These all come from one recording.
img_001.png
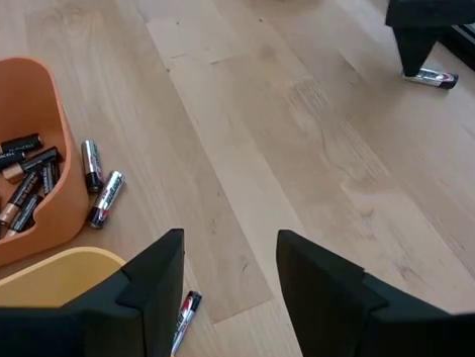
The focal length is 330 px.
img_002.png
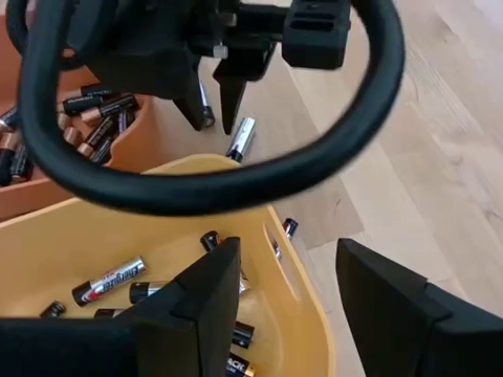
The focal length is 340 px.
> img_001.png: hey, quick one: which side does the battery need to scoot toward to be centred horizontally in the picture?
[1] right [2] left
[1]
